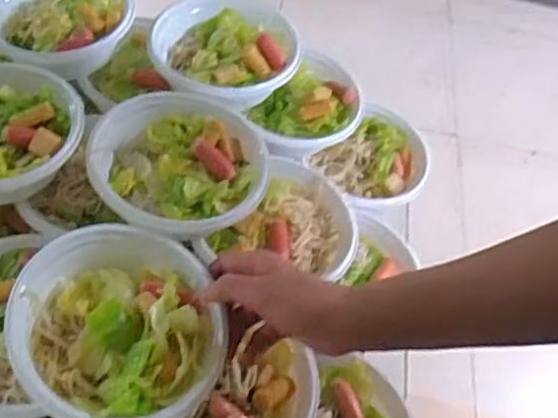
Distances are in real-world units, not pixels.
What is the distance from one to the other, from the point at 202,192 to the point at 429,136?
160.4 cm

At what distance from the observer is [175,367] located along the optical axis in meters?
0.498

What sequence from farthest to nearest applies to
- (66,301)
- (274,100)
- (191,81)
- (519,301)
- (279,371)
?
1. (274,100)
2. (191,81)
3. (279,371)
4. (66,301)
5. (519,301)

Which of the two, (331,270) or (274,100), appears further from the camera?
(274,100)

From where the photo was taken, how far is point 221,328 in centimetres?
52.1

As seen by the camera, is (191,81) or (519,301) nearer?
(519,301)

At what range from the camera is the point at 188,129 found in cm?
64.6

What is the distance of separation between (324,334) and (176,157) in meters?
0.225

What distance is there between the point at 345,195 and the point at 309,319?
1.050ft

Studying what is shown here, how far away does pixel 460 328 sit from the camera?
0.474m

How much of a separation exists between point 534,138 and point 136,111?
2.171 meters

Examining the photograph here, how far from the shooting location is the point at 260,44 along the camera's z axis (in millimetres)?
711

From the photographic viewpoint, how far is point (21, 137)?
0.587 meters

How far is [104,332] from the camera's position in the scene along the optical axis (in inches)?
19.59

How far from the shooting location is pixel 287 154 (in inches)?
28.69

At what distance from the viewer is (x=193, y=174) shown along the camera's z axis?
61.3cm

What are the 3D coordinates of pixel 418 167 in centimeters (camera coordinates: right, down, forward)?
(17.5, -5.5, 87.4)

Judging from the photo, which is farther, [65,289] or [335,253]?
[335,253]

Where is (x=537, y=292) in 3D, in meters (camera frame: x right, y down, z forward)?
(0.163, 0.052, 0.458)

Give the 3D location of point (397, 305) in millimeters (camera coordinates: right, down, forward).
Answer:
(79, 66, 479)

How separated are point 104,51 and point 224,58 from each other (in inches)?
5.22

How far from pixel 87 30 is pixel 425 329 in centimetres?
45.8

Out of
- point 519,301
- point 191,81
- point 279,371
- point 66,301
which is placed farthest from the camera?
point 191,81
